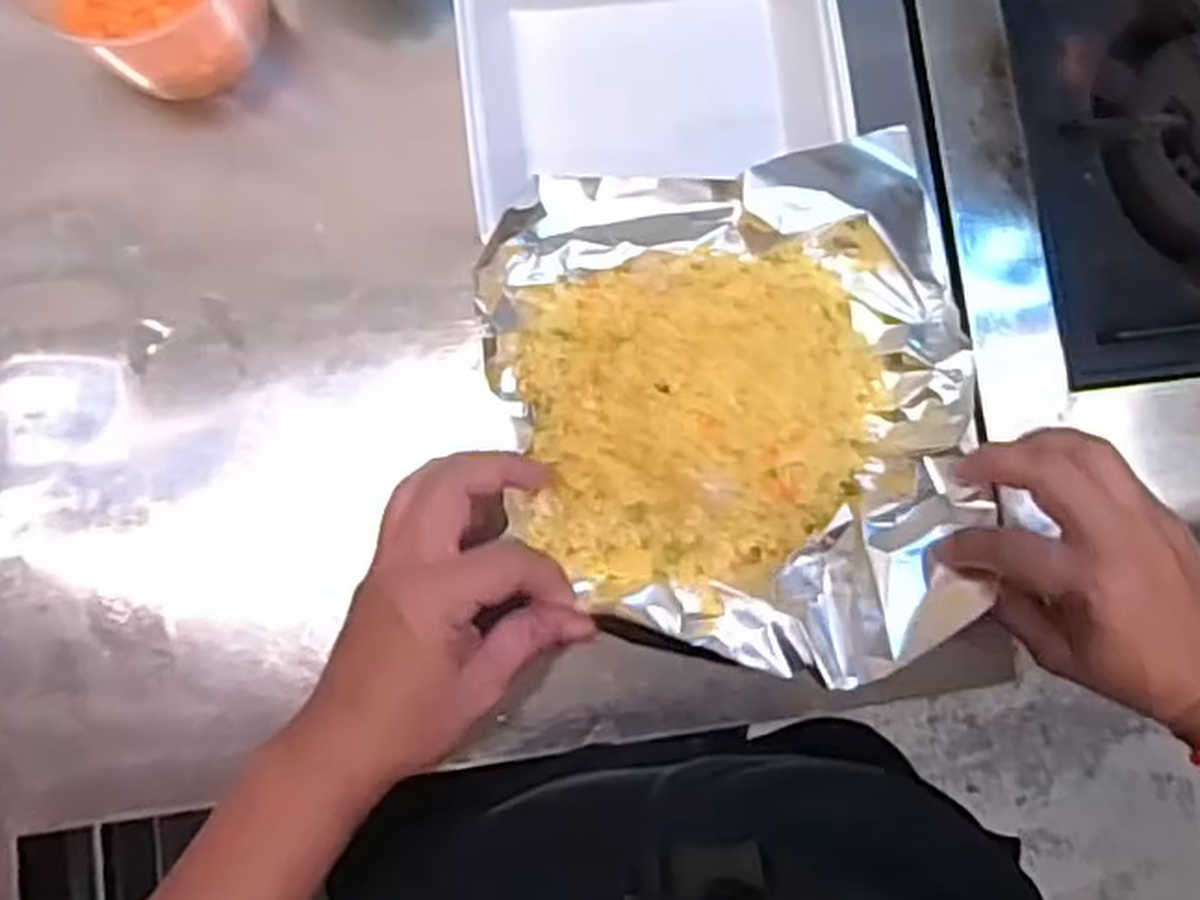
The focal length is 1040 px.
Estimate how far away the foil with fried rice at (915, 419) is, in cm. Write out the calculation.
Endpoints: (831, 144), (827, 691)
Real size ~ 25.9 cm
Size in pixels = sqrt((831 - 827)**2 + (691 - 144)**2) = 547 px
Distance from the camera = focal length * real size / size in pixels = 1040 * 25.9 / 547 = 49.2 cm
